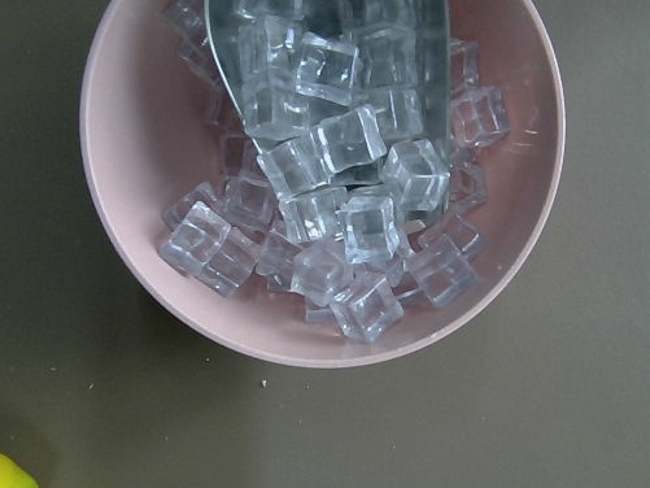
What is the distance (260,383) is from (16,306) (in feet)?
0.475

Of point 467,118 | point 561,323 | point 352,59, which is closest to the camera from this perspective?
point 352,59

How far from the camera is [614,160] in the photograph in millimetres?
342

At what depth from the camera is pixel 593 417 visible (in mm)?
343

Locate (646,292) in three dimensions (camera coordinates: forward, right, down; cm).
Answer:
(34.2, 18.9, 2.8)

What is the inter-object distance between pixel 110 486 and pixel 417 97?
275 mm

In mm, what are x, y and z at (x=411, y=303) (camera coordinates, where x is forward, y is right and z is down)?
(276, 40, 27)

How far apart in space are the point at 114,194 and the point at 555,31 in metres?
0.258

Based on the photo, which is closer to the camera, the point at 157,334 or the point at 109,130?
the point at 109,130

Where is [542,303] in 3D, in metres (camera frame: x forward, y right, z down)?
(0.343, 0.127, 0.034)

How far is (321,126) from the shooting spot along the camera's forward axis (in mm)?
255

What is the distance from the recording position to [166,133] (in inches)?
11.95

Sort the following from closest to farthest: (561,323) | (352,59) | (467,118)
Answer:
(352,59)
(467,118)
(561,323)

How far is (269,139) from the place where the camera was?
0.854 ft

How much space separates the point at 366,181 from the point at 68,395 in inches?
8.61

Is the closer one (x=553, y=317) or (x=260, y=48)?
(x=260, y=48)

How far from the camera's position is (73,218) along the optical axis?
34.8cm

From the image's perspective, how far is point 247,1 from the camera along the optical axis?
25.7 cm

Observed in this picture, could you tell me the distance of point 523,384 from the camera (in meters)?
0.344

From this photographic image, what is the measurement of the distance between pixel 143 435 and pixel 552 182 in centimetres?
26.2

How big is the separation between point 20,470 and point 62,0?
260 millimetres

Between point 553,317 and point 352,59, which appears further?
point 553,317

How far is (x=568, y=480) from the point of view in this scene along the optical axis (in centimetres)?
34.3
